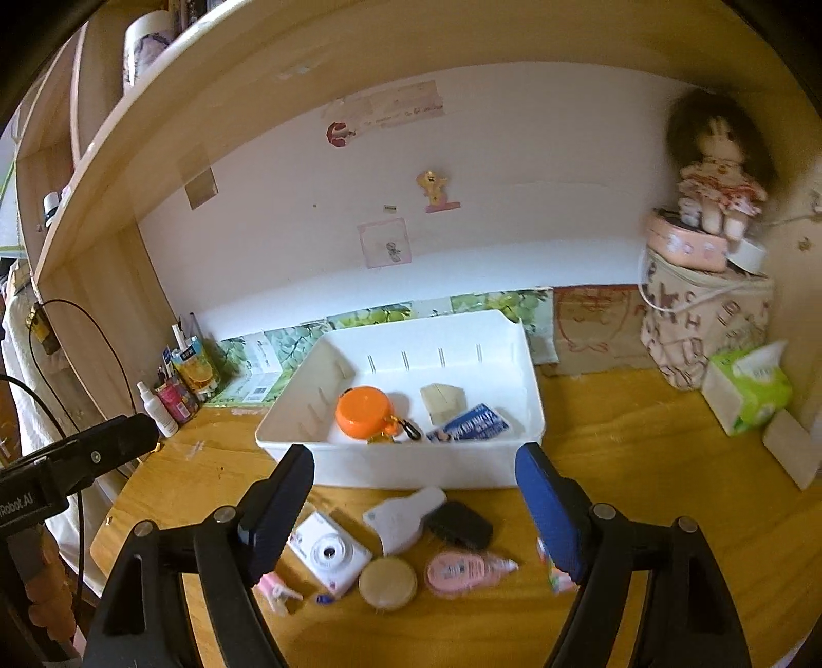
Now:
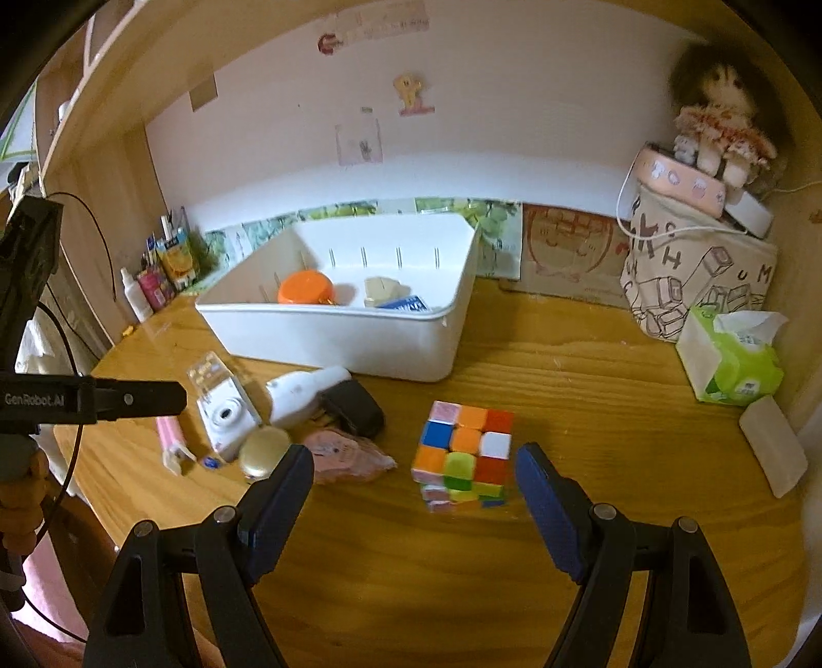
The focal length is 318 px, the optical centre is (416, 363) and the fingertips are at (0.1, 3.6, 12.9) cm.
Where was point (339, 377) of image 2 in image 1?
[439, 499]
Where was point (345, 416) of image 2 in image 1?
[460, 536]
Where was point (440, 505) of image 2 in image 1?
[566, 589]
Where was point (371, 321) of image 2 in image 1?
[462, 448]
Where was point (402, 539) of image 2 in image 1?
[531, 624]
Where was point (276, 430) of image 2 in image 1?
[392, 560]
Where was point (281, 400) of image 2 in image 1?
[386, 531]
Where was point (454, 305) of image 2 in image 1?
[539, 421]
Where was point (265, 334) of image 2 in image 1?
[347, 467]
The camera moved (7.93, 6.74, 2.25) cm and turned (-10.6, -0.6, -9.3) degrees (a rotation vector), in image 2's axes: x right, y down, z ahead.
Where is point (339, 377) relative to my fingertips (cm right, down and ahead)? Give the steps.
Same point in image 1: (439, 499)
Lens distortion: small
Corrected for the turn = (439, 499) rotated by (10.6, 0.6, 9.3) degrees = (424, 436)
Disparity in x = 424 − 339 = 85 px
Pixels from centre = 424 − 416 = 8 px
Depth = (focal length × move right − pixels from centre × move ahead) ÷ disparity = (318 × 7.93 − 8 × 2.25) ÷ 85 = (2521.74 − 18) ÷ 85 = 2503.74 ÷ 85 = 29.5 cm
Right of the camera = (x − centre x) × depth ÷ focal length = (339 − 416) × 29.5 ÷ 318 = -7.1 cm
Down from the camera = (y − centre y) × depth ÷ focal length = (377 − 363) × 29.5 ÷ 318 = 1.3 cm
Offset = (right, down, depth) − fingertips = (-7.1, 1.3, 29.5) − (0.1, 3.6, 12.9) = (-7.2, -2.3, 16.6) cm
Between the fingers? no
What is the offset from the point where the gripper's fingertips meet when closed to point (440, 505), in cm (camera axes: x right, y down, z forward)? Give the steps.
Same point in image 1: (566, 589)
Lens distortion: too large to triangulate
Depth ≈ 20.0 cm
Right of the camera ≈ 1.6 cm
Down from the camera ≈ 9.7 cm
Offset = (right, down, depth) − fingertips = (1.6, 9.7, 20.0) − (0.1, 3.6, 12.9) = (1.5, 6.1, 7.1) cm
Between the fingers? no
